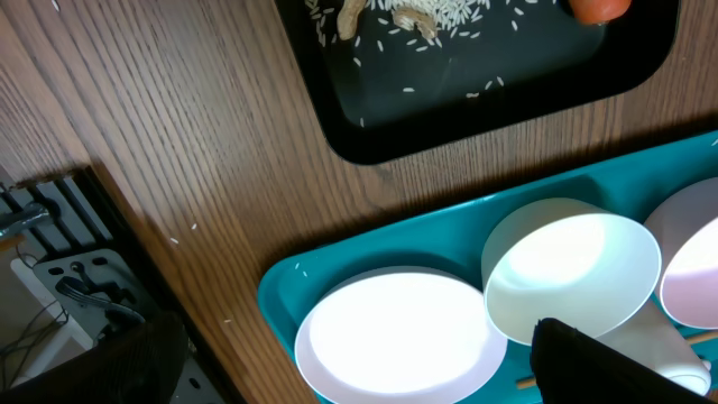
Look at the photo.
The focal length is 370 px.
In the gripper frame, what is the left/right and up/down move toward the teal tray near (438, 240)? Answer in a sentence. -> The gripper should go 2.4 in to the right and 3.2 in down.
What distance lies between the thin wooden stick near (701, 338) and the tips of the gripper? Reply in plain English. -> Distance from the fingertips to the thin wooden stick near (701, 338): 16.2 in.
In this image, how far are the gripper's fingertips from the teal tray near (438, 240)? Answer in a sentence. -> The separation between the fingertips and the teal tray near (438, 240) measures 8.0 in.
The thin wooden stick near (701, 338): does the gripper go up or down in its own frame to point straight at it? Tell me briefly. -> The gripper should go down.
